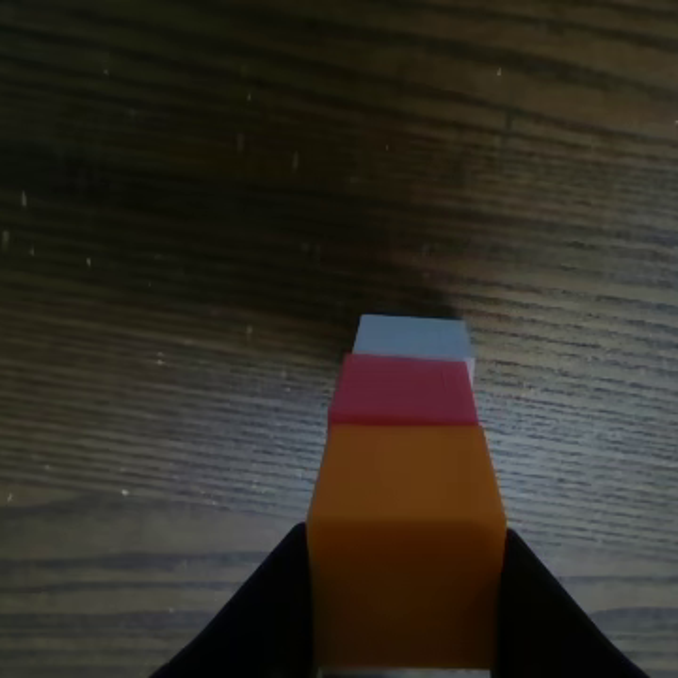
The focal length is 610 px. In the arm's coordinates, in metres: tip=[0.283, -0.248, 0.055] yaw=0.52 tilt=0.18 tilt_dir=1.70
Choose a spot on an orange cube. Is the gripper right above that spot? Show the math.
Orange cube: at (407, 520)
Where the gripper would land: (398, 566)
Gap right in the image ≈ 0.002 m
Gap up in the image ≈ 0.015 m
Image right, in the arm's axes = (cos(yaw), sin(yaw)) = (cos(0.52), sin(0.52)) = (0.868, 0.497)
Image up, in the arm's axes = (-sin(yaw), cos(yaw)) = (-0.497, 0.868)
Move = gap right × image right + gap up × image up = 0.002 × (0.868, 0.497) + 0.015 × (-0.497, 0.868) = (-0.006, 0.014) m
New position = tip + move = (0.283, -0.248) + (-0.006, 0.014) = (0.277, -0.234) m
Length of the move = √((-0.006)² + 0.014²) = 0.015 m
Lined up (within 0.02 m)? 0.015 < 0.02, so yes
